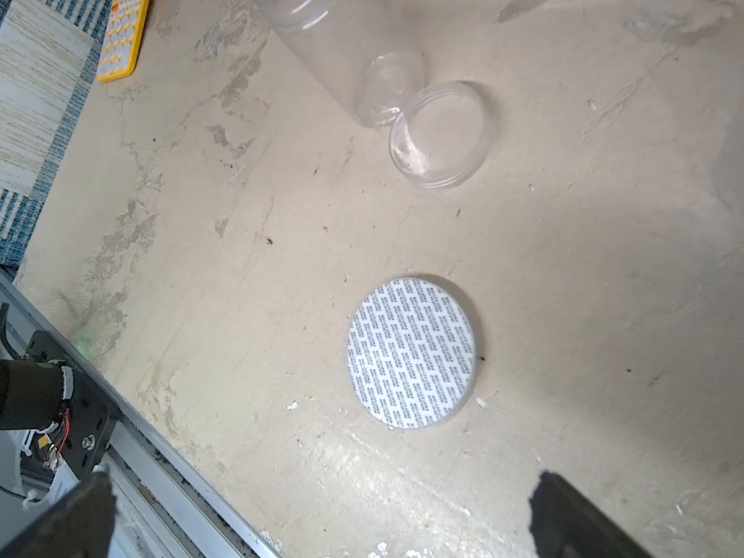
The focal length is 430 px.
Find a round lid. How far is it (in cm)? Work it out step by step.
Pixel: (409, 334)
Edge pixels: (349, 373), (472, 332)
Apparent size = sqrt((472 - 349)^2 + (373 - 332)^2) = 130 px
Real size ≈ 8.2 cm
Depth = focal length * real size / apparent size = 430 * 8.2 / 130 = 27.1 cm
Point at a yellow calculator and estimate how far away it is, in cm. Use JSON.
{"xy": [130, 3], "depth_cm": 57.6}
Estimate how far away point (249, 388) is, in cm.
33.1
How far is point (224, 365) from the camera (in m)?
0.350
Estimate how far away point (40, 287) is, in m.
0.559
